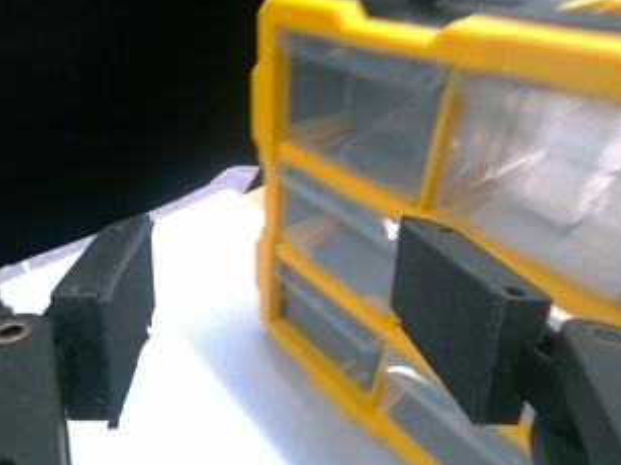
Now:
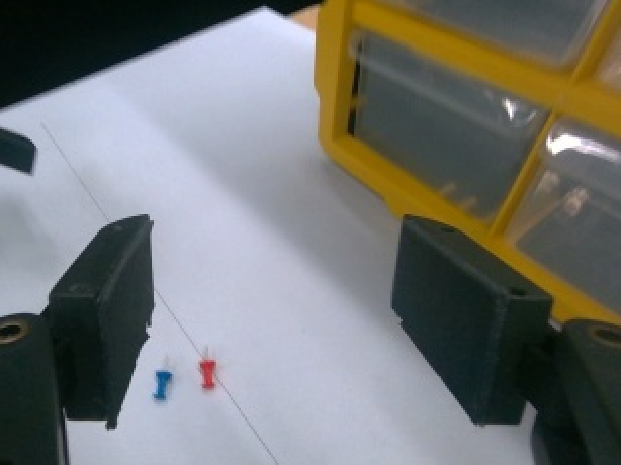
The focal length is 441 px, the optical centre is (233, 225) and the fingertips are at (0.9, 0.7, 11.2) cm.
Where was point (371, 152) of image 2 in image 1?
[296, 333]
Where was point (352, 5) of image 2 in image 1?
[275, 246]
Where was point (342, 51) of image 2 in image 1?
[271, 272]
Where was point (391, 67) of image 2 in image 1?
[301, 290]
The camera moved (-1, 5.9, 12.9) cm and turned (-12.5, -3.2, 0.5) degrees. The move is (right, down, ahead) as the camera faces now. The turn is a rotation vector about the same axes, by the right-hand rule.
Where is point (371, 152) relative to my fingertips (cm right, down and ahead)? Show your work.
Same point in image 1: (296, 333)
Lens distortion: small
Corrected for the turn = (296, 333) rotated by (12.5, 3.2, -0.5) degrees = (320, 235)
Parallax in y = 235 - 152 = 83 px
Pixels from centre = 235 - 225 = 10 px
Depth = (focal length * move down - pixels from centre * move ahead) / parallax = (441 * 5.9 - 10 * 12.9) / 83 = (2601.9 - 129) / 83 = 2472.9 / 83 = 29.8 cm
Right of the camera = (x - centre x) * depth / focal length = (371 - 233) * 29.8 / 441 = 9.3 cm
Down from the camera = (y - centre y) * depth / focal length = (152 - 225) * 29.8 / 441 = -4.9 cm
Offset = (right, down, depth) - fingertips = (9.3, -4.9, 29.8) - (0.9, 0.7, 11.2) = (8.4, -5.6, 18.6) cm
Is that point where the fingertips would close? no
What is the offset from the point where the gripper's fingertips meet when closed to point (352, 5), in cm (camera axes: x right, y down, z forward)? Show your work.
Same point in image 1: (275, 246)
Lens distortion: small
Corrected for the turn = (275, 246) rotated by (12.5, 3.2, -0.5) degrees = (301, 148)
Parallax in y = 148 - 5 = 143 px
Pixels from centre = 148 - 225 = -77 px
Depth = (focal length * move down - pixels from centre * move ahead) / parallax = (441 * 5.9 - (-77) * 12.9) / 143 = (2601.9 - (-993.3)) / 143 = 3595.2 / 143 = 25.1 cm
Right of the camera ≈ 6.8 cm
Down from the camera ≈ -12.7 cm
Offset = (right, down, depth) - fingertips = (6.8, -12.7, 25.1) - (0.9, 0.7, 11.2) = (5.9, -13.4, 13.9) cm
Is that point where the fingertips would close? no
